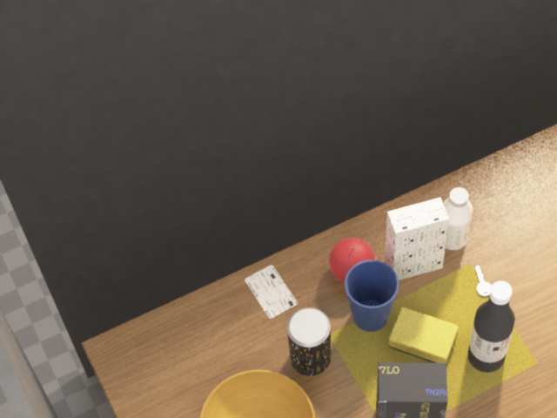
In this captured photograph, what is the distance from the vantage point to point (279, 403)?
2033 mm

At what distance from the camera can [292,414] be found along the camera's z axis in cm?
202.1

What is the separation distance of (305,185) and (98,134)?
1.937 feet

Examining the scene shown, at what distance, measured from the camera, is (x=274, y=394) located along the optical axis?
2.034 meters

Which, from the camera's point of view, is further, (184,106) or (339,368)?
(184,106)

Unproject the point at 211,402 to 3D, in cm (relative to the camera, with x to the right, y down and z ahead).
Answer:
(-10.3, 30.1, 200.8)

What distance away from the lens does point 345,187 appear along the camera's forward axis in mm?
2719

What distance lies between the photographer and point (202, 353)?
6.874ft

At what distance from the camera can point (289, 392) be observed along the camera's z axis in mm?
2022

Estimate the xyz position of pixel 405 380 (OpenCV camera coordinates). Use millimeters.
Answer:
(182, 247, 1862)

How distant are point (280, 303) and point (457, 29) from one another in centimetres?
66.4

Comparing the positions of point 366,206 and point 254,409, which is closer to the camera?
point 254,409

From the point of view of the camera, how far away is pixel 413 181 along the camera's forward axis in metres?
2.844

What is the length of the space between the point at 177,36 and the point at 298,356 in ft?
1.777

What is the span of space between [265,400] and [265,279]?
21.9 cm

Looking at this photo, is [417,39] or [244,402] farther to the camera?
[417,39]

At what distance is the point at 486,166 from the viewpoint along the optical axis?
2.250 metres

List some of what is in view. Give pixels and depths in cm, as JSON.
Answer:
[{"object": "box", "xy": [412, 390], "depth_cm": 185.4}, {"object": "cup", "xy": [371, 292], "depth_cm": 210.6}]
